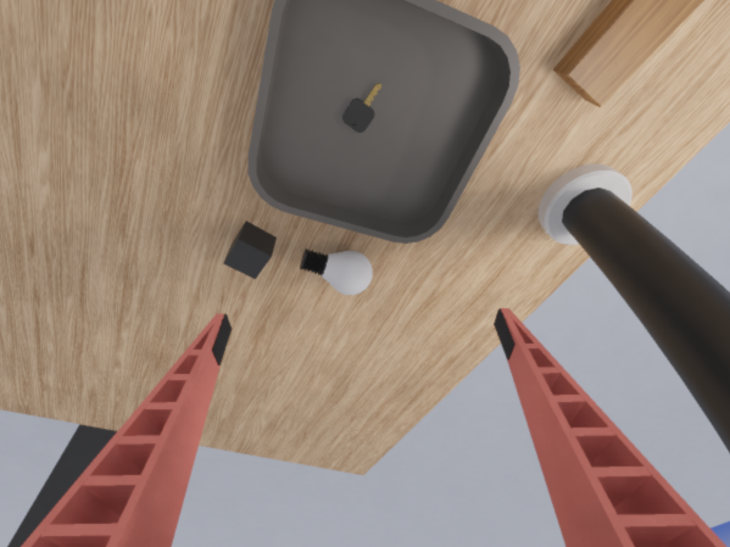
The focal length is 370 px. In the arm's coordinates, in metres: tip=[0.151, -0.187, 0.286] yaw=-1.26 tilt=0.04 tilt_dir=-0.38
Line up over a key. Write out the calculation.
Key: at (361, 111)
Spot straight below the gripper: (350, 110)
Offset right in the picture ≈ 0.010 m
Offset up in the picture ≈ -0.001 m
Picture right, in the arm's axes = (cos(yaw), sin(yaw)) = (cos(-1.26), sin(-1.26)) = (0.306, -0.952)
Picture up, in the arm's axes = (-sin(yaw), cos(yaw)) = (0.952, 0.306)
Move = offset right × picture right + offset up × picture up = 0.010 × (0.306, -0.952) + (-0.001) × (0.952, 0.306) = (0.002, -0.010) m
Target = tip + move = (0.151, -0.187) + (0.002, -0.010) = (0.153, -0.197) m
Length of the move = √(0.002² + (-0.010)²) = 0.010 m
Lined up before moving (within 0.02 m)? 0.010 < 0.02, so yes
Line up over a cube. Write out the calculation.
Cube: at (250, 250)
Spot straight below the gripper: (350, 110)
Offset right in the picture ≈ -0.111 m
Offset up in the picture ≈ -0.129 m
Picture right, in the arm's axes = (cos(yaw), sin(yaw)) = (cos(-1.26), sin(-1.26)) = (0.306, -0.952)
Picture up, in the arm's axes = (-sin(yaw), cos(yaw)) = (0.952, 0.306)
Move = offset right × picture right + offset up × picture up = -0.111 × (0.306, -0.952) + (-0.129) × (0.952, 0.306) = (-0.157, 0.066) m
Target = tip + move = (0.151, -0.187) + (-0.157, 0.066) = (-0.006, -0.121) m
Length of the move = √((-0.157)² + 0.066²) = 0.170 m
Lined up before moving (within 0.02 m)? 0.170 ≥ 0.02, so no
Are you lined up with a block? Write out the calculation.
Block: at (625, 38)
Spot straight below the gripper: (350, 110)
Offset right in the picture ≈ 0.221 m
Offset up in the picture ≈ 0.053 m
Picture right, in the arm's axes = (cos(yaw), sin(yaw)) = (cos(-1.26), sin(-1.26)) = (0.306, -0.952)
Picture up, in the arm's axes = (-sin(yaw), cos(yaw)) = (0.952, 0.306)
Move = offset right × picture right + offset up × picture up = 0.221 × (0.306, -0.952) + 0.053 × (0.952, 0.306) = (0.118, -0.194) m
Target = tip + move = (0.151, -0.187) + (0.118, -0.194) = (0.269, -0.381) m
Length of the move = √(0.118² + (-0.194)²) = 0.227 m
Lined up (within 0.02 m)? 0.227 ≥ 0.02, so no
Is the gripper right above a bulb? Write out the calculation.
Bulb: at (340, 269)
Spot straight below the gripper: (350, 110)
Offset right in the picture ≈ -0.017 m
Offset up in the picture ≈ -0.156 m
Picture right, in the arm's axes = (cos(yaw), sin(yaw)) = (cos(-1.26), sin(-1.26)) = (0.306, -0.952)
Picture up, in the arm's axes = (-sin(yaw), cos(yaw)) = (0.952, 0.306)
Move = offset right × picture right + offset up × picture up = -0.017 × (0.306, -0.952) + (-0.156) × (0.952, 0.306) = (-0.154, -0.032) m
Target = tip + move = (0.151, -0.187) + (-0.154, -0.032) = (-0.003, -0.219) m
Length of the move = √((-0.154)² + (-0.032)²) = 0.157 m
Lined up (within 0.02 m)? 0.157 ≥ 0.02, so no
